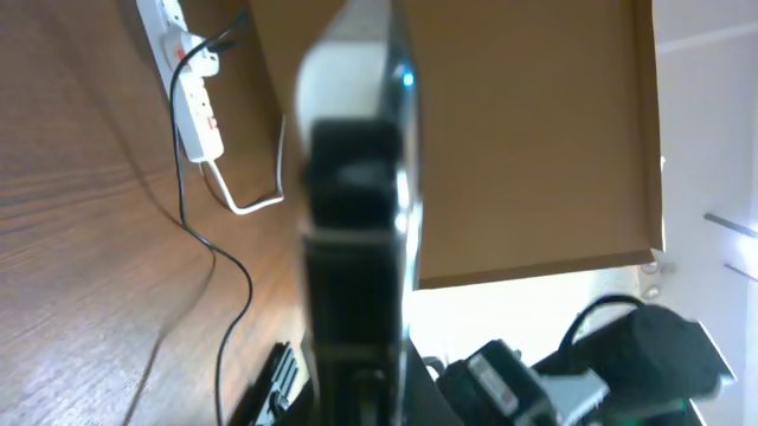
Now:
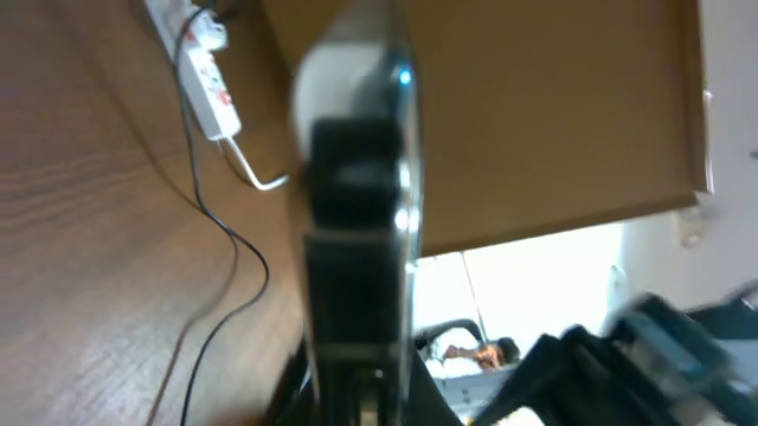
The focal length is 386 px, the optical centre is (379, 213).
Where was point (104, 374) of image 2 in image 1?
[57, 392]
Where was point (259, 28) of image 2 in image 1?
[253, 58]
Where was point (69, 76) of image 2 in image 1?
[62, 90]
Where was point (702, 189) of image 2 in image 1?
[657, 247]
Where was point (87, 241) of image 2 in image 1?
[58, 253]
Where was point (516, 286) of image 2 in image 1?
[484, 328]
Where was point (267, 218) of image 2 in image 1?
[241, 242]
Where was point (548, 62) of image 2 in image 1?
[523, 116]
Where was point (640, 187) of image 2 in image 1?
[601, 239]
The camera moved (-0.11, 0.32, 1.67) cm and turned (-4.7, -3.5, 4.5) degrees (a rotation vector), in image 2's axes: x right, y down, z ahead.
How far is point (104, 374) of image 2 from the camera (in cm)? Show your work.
In image 1: (57, 392)
Lens distortion: small
Without the rotation = (57, 392) rotated by (4.7, 3.5, -4.5) degrees = (118, 369)
Parallax in x = 118 - 104 = 14 px
Pixels from centre = 118 - 379 = -261 px
Depth = (focal length * move right - pixels from centre * move ahead) / parallax = (386 * (-0.11) - (-261) * 1.67) / 14 = (-42.46 - (-435.87)) / 14 = 393.41 / 14 = 28.1 cm
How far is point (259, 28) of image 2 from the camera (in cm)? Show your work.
In image 1: (253, 58)
Lens distortion: small
Without the rotation = (253, 58) rotated by (4.7, 3.5, -4.5) degrees = (261, 33)
Parallax in y = 33 - 28 = 5 px, too small to triangulate
Depth by eye: about 75.8 cm
